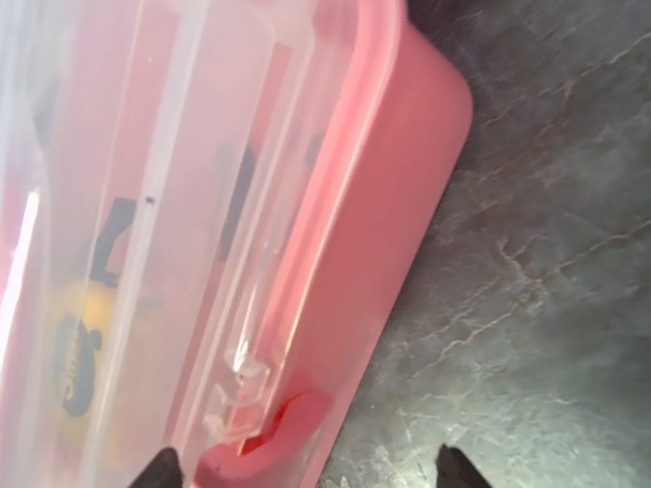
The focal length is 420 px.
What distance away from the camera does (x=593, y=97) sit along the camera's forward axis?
0.12m

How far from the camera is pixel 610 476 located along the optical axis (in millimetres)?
122

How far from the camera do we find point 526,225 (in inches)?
5.32

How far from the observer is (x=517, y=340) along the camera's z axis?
13.7 cm

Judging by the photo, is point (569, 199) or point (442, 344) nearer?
point (569, 199)

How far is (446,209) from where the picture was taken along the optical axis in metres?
0.15

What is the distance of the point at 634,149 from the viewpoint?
0.390 feet

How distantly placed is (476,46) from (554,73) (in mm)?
27

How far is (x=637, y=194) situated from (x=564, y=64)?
4.1 centimetres

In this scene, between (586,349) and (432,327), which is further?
(432,327)

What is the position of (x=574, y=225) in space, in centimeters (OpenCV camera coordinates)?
(7.3, -0.5, 12.7)

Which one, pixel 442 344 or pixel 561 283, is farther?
pixel 442 344

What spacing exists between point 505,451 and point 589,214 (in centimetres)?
7.4

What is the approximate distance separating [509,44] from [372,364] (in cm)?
11.7

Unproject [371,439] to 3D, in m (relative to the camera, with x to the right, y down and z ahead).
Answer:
(0.018, 0.073, 0.169)

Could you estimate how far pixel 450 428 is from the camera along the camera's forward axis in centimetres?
15.0

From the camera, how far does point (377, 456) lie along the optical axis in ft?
0.55

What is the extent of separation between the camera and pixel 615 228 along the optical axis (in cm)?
12.2

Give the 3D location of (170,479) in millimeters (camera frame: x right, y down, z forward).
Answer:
(-33, 47, 87)

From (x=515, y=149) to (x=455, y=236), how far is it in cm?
3.2
